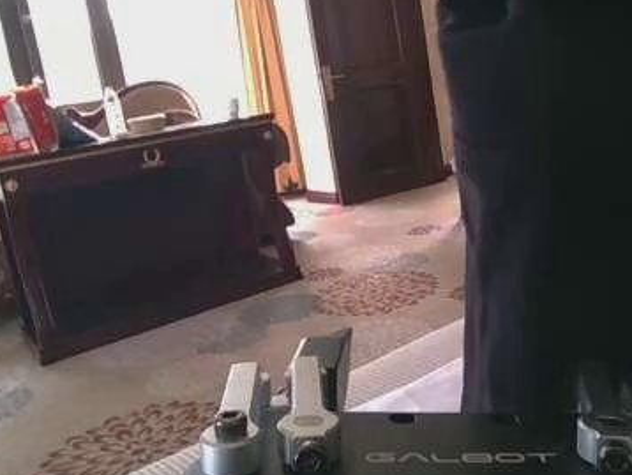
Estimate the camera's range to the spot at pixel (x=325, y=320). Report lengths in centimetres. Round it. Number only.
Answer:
278
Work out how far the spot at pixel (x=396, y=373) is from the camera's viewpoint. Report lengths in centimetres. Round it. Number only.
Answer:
116
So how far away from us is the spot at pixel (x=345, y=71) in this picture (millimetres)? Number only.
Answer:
4845
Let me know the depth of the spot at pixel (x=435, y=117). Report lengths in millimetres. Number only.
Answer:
5163
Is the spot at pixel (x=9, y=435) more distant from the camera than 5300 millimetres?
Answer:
no
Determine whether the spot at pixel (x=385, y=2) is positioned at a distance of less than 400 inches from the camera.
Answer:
yes
